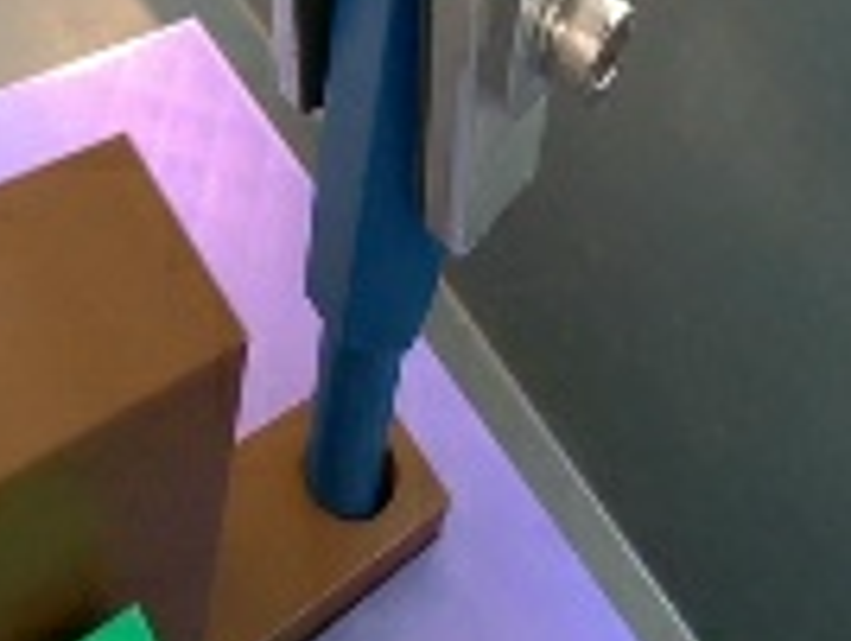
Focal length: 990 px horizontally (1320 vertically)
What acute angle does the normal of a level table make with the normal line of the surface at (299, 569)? Roughly 2°.
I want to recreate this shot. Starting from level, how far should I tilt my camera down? Roughly 46°.
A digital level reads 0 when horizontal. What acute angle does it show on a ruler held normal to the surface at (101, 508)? Roughly 3°.
